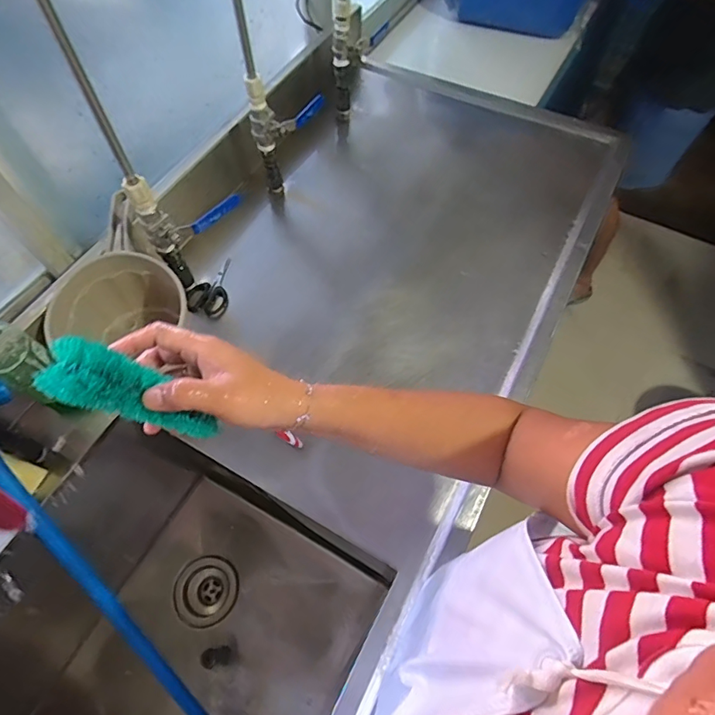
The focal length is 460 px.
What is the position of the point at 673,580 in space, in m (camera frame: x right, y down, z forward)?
(0.145, 0.102, 0.211)

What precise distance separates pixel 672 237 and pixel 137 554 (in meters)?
2.217

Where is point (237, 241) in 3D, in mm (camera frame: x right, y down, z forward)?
(-232, -224, 894)

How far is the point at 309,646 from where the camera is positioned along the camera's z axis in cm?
82.4

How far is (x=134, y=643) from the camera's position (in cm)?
63.1

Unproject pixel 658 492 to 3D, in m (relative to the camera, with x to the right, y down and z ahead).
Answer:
(0.161, 0.072, 0.246)

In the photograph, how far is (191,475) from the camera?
2.830 feet

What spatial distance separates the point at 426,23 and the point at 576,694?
143.8cm

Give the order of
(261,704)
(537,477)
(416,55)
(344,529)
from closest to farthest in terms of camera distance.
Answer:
(537,477) < (344,529) < (261,704) < (416,55)

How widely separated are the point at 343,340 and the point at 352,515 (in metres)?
0.258

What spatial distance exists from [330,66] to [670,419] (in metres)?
0.851

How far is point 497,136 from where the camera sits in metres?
0.973

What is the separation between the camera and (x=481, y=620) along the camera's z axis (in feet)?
0.949

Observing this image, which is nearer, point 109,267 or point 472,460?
point 472,460

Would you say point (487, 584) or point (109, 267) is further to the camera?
point (109, 267)

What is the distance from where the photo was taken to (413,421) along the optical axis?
0.399 meters

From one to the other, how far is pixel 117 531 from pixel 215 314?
0.432m

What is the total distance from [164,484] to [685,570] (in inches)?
30.90

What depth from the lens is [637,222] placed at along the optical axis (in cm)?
187.6

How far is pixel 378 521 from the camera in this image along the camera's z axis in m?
0.561

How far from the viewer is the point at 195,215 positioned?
0.826 metres

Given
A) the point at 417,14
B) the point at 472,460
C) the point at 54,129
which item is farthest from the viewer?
the point at 417,14

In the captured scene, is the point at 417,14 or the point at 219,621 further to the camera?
the point at 417,14
